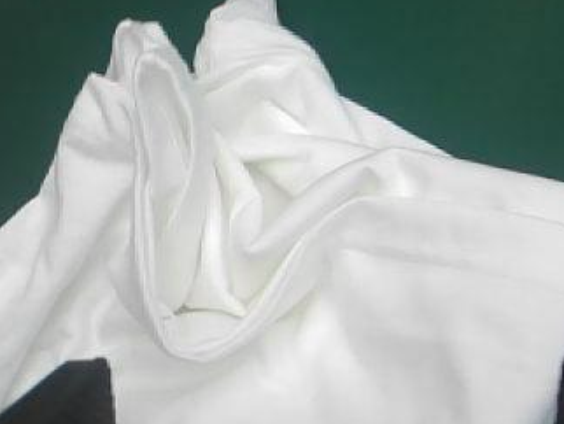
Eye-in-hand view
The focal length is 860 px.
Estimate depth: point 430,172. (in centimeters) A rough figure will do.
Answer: approx. 32 centimeters
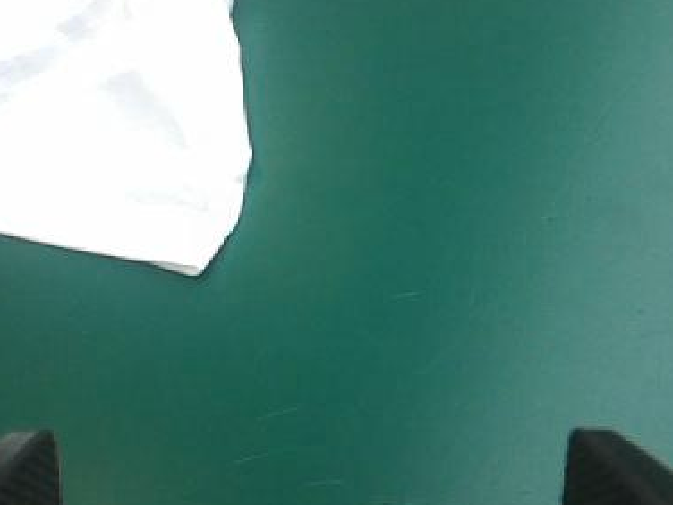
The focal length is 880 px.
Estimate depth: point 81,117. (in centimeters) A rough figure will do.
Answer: approx. 43 centimeters
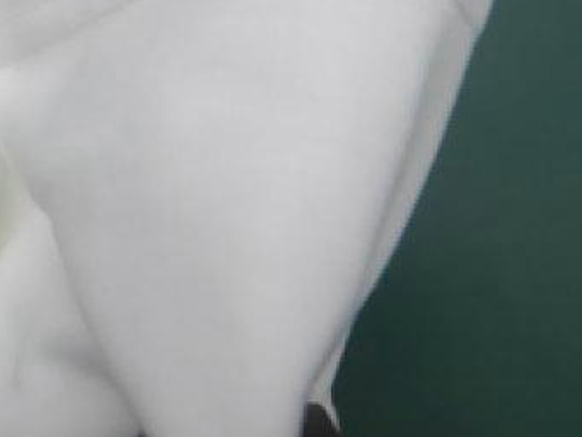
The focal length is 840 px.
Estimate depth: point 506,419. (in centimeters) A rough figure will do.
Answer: approx. 23 centimeters
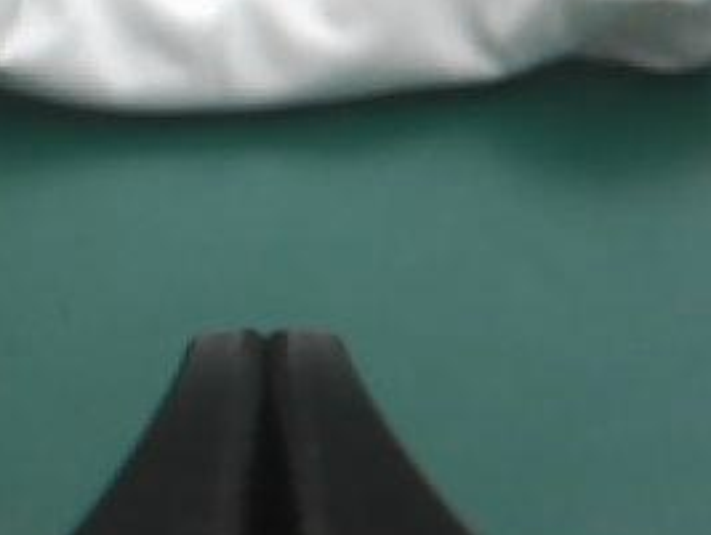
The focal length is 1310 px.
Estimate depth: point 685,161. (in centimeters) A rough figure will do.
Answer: approx. 36 centimeters
